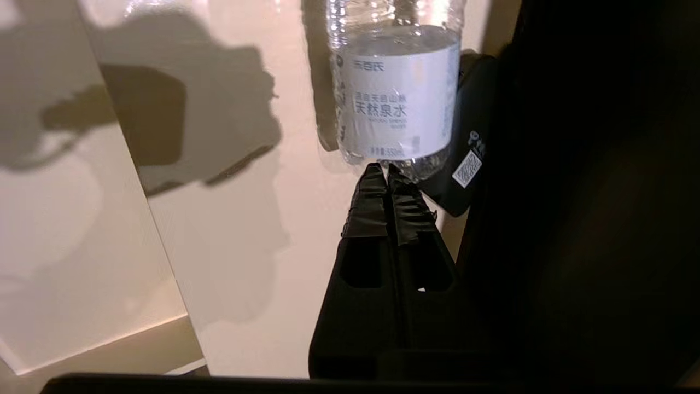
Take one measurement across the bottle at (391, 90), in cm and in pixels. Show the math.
Real size ≈ 6.5 cm
Opposite edges: (334, 90), (455, 90)
Size in pixels = 455 - 334 = 121 px
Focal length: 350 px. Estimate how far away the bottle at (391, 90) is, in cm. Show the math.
Distance = focal length × real size / size in pixels = 350 × 6.5 / 121 = 18.8 cm
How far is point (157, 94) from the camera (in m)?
0.169
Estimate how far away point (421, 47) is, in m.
0.167
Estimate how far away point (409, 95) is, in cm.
17.3
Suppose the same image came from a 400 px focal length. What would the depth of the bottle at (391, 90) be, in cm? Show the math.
Distance = focal length × real size / size in pixels = 400 × 6.5 / 121 = 21.5 cm
